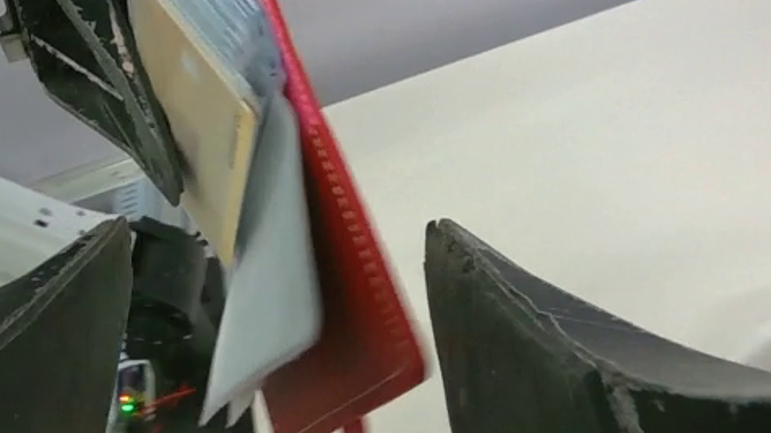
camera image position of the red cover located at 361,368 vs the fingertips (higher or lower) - lower
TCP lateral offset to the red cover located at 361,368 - right: 1.9 cm
